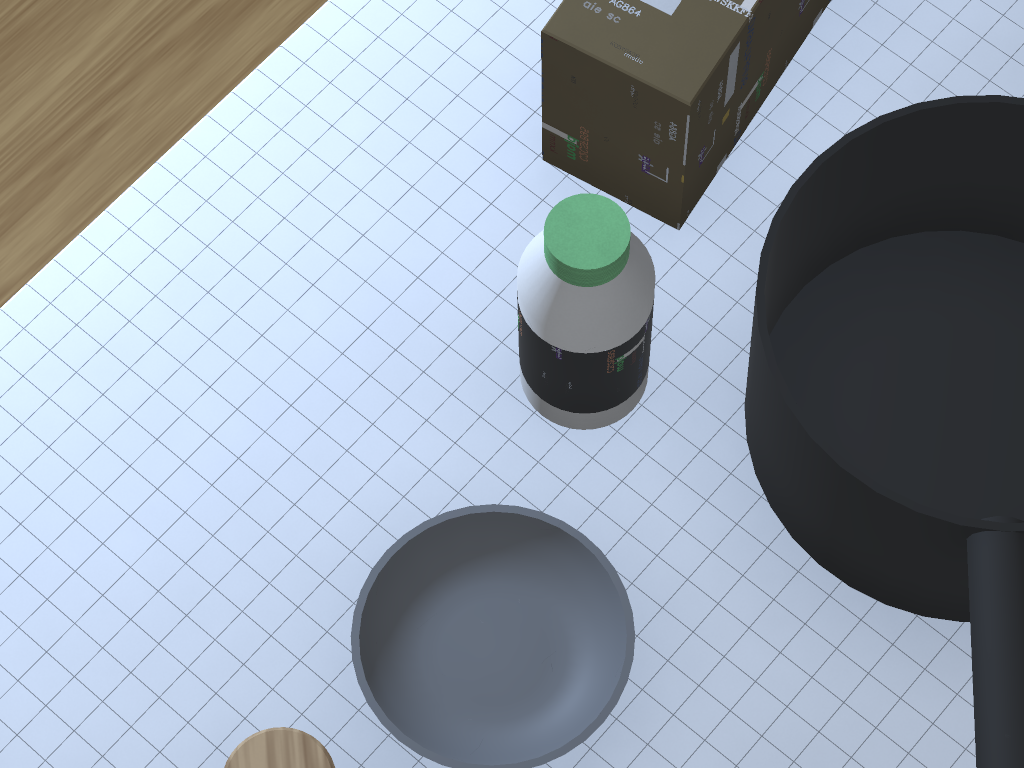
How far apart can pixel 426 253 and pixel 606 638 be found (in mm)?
179

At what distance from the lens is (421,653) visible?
2.954 ft

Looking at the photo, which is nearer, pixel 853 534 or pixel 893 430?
pixel 853 534

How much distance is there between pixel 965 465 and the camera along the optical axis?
3.048ft

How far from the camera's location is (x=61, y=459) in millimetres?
940

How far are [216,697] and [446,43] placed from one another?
11.50 inches

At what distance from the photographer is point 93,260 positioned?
3.206 feet

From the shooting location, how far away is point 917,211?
3.138 feet

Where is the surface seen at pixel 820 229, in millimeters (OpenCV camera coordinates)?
(116, -58, 929)

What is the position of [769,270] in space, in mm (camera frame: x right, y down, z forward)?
(92, -41, 883)

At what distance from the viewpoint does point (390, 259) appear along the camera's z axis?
97.5 centimetres

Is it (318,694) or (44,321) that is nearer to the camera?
(318,694)

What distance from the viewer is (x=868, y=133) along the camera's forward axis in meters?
0.889

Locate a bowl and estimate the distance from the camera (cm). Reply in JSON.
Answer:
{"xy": [492, 638], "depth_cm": 90.3}

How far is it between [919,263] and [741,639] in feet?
0.560

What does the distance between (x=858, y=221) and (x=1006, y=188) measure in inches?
2.25

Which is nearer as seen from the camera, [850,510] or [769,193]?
[850,510]

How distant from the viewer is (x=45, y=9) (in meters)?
2.001
